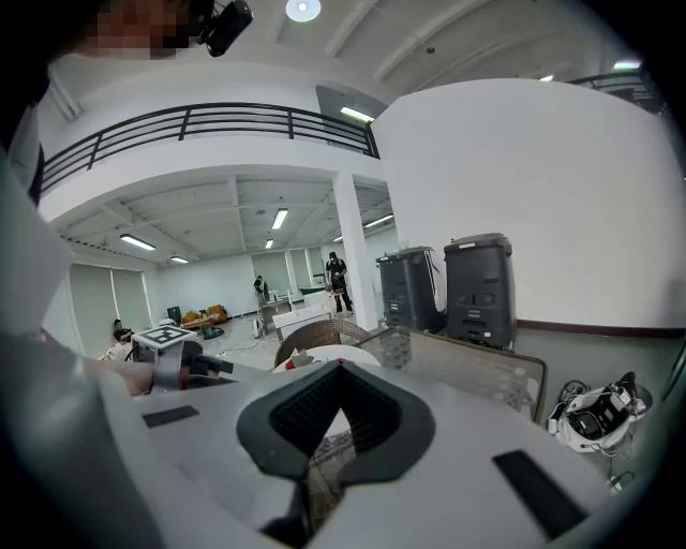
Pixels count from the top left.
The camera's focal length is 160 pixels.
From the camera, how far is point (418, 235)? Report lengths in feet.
Looking through the camera, point (418, 235) is about 7.1ft away.

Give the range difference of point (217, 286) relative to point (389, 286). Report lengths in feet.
Point (217, 286) is farther from the camera than point (389, 286) by 8.3ft.

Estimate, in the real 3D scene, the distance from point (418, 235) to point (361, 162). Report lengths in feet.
Going straight from point (418, 235) to point (361, 162) covers 4.6ft.

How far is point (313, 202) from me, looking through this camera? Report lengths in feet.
Point (313, 202) appears at a camera distance of 10.6ft.

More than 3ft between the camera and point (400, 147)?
yes

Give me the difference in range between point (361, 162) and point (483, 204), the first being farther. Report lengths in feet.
Compared with point (483, 204), point (361, 162) is farther from the lens by 2.7ft.

